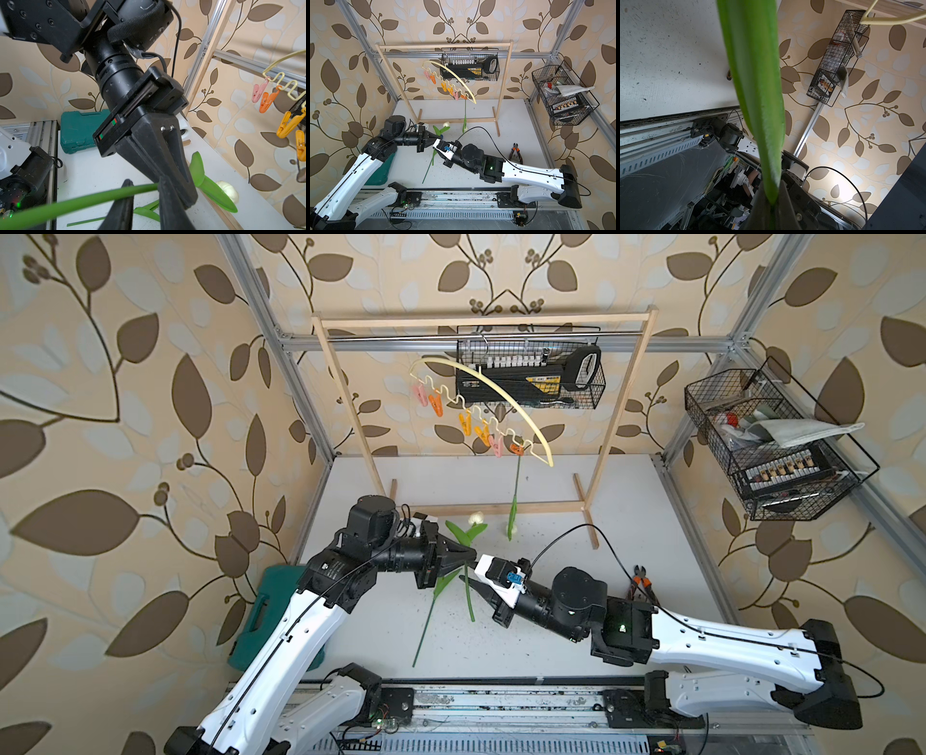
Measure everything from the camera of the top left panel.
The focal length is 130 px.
| point column 256, row 83 depth estimate | 56.9 cm |
| point column 237, row 37 depth estimate | 61.6 cm |
| point column 231, row 26 depth estimate | 63.2 cm |
| point column 232, row 34 depth estimate | 63.0 cm |
| point column 213, row 70 depth estimate | 72.3 cm |
